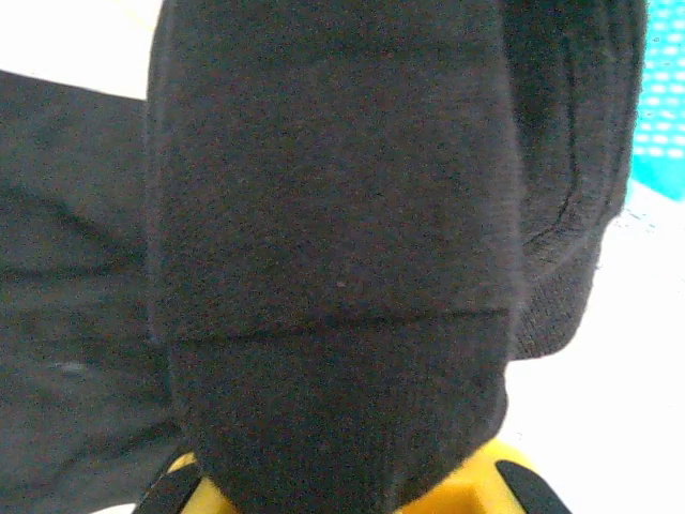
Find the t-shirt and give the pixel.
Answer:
(332, 214)

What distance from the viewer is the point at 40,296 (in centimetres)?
19.9

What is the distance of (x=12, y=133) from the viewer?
181 mm

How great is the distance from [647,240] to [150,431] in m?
0.501

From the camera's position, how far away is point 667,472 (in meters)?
0.411

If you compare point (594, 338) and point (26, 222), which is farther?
point (594, 338)

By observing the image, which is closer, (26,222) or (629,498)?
(26,222)

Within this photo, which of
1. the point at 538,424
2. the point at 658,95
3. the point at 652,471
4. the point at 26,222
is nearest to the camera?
the point at 26,222

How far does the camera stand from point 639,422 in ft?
1.423

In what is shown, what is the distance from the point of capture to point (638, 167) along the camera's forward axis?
353mm

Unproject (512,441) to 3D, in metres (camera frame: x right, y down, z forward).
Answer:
(0.219, 0.239, 0.539)

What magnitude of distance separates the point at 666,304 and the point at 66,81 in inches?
20.99

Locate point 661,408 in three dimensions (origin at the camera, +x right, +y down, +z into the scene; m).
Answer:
(0.322, 0.153, 0.419)

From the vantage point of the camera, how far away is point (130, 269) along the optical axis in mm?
217

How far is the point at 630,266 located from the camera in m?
0.457

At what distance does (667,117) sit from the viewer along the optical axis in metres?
0.346

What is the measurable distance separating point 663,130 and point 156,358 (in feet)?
1.388

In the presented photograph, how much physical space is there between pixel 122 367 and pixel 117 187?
3.89 inches
